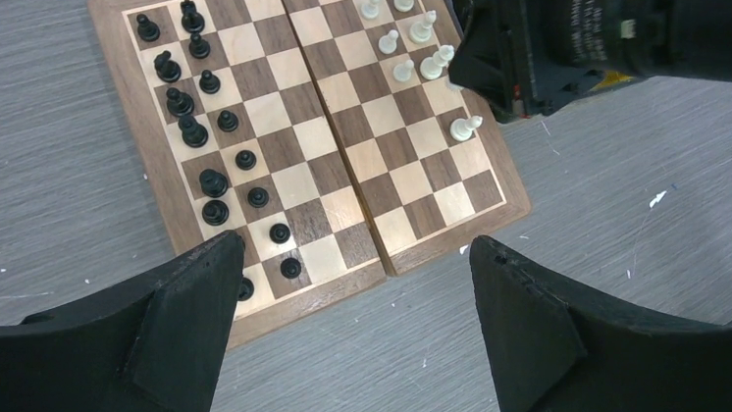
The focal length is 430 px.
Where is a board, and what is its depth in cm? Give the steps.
Location: (268, 93)
Opposite edges: (148, 178), (323, 110)
Span in the image = √((323 − 148)² + (178 − 110)²) = 188 px
True span ≈ 14.2 cm
Distance = focal length × true span / span in the image = 430 × 14.2 / 188 = 32.5 cm
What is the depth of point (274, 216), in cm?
32.8
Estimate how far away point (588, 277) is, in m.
0.416
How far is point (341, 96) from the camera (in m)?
0.352
